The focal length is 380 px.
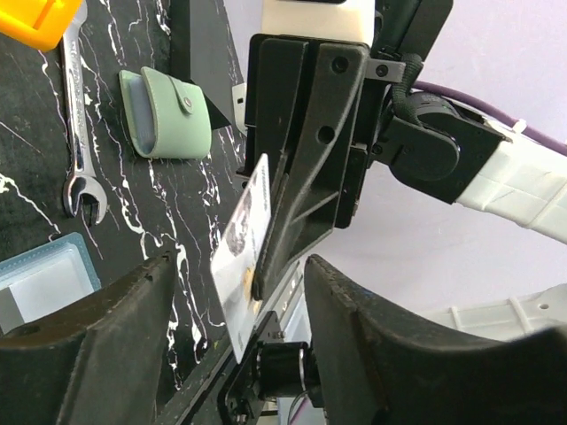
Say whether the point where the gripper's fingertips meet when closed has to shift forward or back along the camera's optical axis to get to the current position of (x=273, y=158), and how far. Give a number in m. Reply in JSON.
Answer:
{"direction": "forward", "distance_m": 0.037}

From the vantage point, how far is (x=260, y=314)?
52.0 centimetres

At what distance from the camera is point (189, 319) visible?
0.35 metres

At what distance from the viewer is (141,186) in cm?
31.3

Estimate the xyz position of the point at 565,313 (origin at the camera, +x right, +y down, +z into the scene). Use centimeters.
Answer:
(24.8, 9.0, 36.1)

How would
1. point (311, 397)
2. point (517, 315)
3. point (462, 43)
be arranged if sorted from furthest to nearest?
point (462, 43) > point (311, 397) > point (517, 315)

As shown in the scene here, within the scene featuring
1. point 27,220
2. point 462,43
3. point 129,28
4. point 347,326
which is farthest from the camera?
point 462,43

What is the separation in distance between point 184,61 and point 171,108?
0.323ft

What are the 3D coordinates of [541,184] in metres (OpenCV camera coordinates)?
(0.177, -0.019, 0.281)

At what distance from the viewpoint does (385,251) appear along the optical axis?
0.69m

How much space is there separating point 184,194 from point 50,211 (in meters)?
0.17

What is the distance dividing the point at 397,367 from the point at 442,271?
26.33 inches

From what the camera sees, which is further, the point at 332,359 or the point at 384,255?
the point at 384,255

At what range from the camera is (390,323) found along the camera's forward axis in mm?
81

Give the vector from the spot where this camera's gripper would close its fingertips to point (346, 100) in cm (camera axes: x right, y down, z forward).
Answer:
(4.7, -7.1, 3.2)

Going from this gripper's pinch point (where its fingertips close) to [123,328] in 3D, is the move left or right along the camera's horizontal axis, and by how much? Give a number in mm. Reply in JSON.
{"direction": "left", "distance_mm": 19}

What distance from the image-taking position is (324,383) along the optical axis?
0.12 metres

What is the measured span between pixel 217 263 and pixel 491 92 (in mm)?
612

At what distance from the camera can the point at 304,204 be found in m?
0.20

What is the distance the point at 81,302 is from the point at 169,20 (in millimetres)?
415

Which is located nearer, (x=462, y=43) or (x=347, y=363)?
(x=347, y=363)

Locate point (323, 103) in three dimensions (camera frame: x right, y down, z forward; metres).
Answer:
(0.018, -0.051, 0.182)

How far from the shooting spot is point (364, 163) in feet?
0.70

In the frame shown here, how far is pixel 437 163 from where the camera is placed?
0.26 m

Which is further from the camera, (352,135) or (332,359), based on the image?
(352,135)

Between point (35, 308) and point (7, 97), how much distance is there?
122 millimetres

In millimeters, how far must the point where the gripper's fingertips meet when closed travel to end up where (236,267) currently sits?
10
